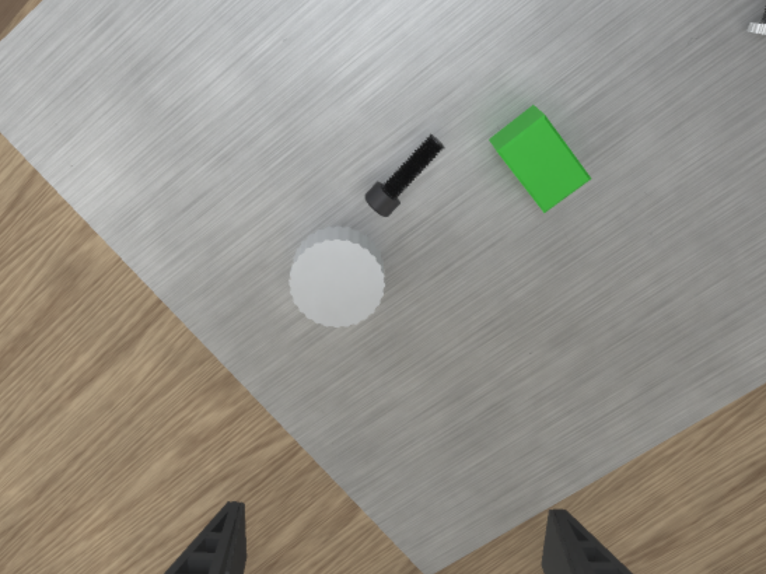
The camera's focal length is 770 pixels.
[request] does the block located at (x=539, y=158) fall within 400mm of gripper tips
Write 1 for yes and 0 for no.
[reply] 1
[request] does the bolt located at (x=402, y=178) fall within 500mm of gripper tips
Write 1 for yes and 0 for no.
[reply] 1
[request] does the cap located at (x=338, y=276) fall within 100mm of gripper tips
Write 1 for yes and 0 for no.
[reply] 0
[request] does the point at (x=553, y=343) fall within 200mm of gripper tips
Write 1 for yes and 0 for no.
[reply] 0
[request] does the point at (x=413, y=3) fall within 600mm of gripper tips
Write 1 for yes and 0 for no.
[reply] 1
